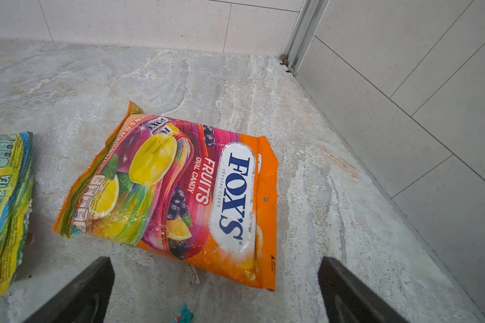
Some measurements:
How much lateral travel brings the tool tip in line with the pink-orange packet near (183, 194)? Give it in meters. A rough figure will do. Left 0.02 m
Could you estimate how far the pink-orange packet near (183, 194) is from the camera? Give it in meters. A rough figure will do. 0.16 m
